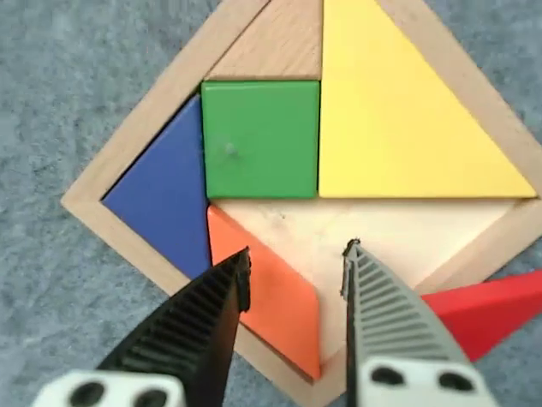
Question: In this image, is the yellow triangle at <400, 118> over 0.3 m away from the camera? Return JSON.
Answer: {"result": false}

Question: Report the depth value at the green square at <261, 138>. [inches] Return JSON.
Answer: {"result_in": 4.6}

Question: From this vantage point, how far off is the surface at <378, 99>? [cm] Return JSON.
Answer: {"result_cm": 11.3}

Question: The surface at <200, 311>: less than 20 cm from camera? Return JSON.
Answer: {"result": true}

